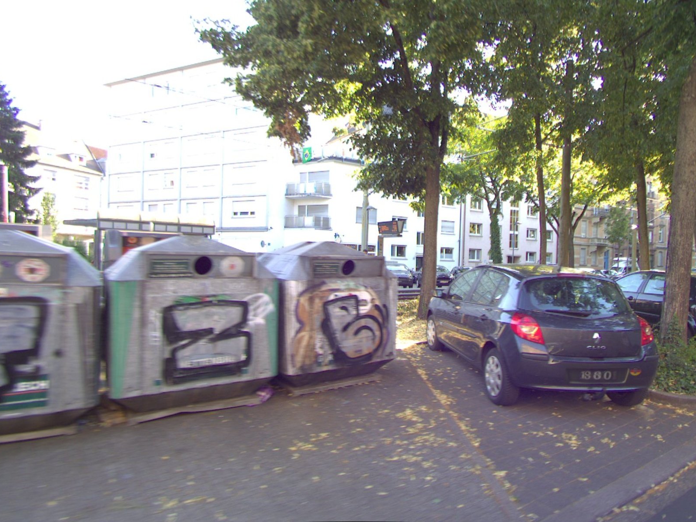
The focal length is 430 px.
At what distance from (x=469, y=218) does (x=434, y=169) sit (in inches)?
1546

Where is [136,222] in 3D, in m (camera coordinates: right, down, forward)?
(-7.56, -1.32, 15.58)

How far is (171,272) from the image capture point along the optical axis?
3.90 m

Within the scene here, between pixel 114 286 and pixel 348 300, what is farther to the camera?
pixel 348 300

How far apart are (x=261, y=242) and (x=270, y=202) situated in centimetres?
354

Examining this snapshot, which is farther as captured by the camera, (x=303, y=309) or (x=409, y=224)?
(x=409, y=224)

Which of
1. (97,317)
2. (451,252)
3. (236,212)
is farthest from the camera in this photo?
(451,252)

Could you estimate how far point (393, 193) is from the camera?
10.3 metres

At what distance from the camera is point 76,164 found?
59.3 metres

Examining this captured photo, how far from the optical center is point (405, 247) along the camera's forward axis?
43.1 metres

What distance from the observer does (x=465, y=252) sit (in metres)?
47.4

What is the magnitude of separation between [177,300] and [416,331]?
5896 millimetres

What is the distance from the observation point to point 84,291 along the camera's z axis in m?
3.50

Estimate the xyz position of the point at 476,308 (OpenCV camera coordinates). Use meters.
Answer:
(1.57, 0.55, 5.19)

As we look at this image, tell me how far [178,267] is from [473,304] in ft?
11.7

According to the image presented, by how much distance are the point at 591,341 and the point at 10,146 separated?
129 feet

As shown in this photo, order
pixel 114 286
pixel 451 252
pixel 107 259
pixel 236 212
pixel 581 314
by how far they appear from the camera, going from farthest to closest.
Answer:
pixel 451 252 > pixel 236 212 > pixel 107 259 > pixel 581 314 > pixel 114 286

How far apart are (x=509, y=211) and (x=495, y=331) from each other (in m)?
52.4

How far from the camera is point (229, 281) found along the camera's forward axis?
4161 mm

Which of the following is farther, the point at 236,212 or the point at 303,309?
the point at 236,212

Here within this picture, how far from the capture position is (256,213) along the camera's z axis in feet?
124

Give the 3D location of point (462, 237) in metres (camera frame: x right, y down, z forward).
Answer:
(12.70, -2.46, 47.15)

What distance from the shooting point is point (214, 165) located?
3985 centimetres
